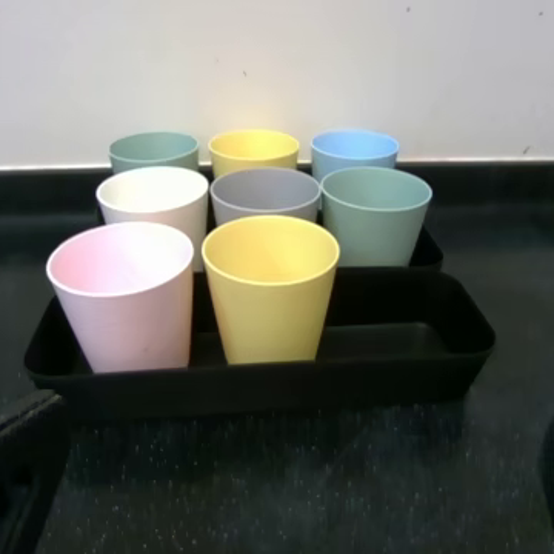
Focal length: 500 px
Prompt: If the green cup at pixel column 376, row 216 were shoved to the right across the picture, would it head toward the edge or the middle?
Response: the edge

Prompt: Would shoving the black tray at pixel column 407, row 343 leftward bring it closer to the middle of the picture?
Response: yes

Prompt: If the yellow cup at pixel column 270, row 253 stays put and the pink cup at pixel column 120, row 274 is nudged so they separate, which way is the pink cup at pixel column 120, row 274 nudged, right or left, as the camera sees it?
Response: left

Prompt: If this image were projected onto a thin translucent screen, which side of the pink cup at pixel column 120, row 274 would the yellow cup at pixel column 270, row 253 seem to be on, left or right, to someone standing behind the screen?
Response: left

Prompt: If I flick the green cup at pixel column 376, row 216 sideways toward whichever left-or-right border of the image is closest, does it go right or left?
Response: right

